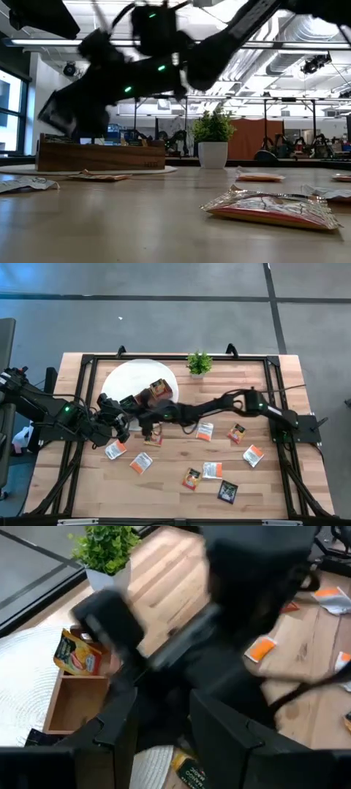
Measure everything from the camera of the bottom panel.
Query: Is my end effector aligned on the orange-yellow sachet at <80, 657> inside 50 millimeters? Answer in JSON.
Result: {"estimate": false}
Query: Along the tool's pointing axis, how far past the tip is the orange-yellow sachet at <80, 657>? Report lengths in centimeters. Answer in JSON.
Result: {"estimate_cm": 23.8}
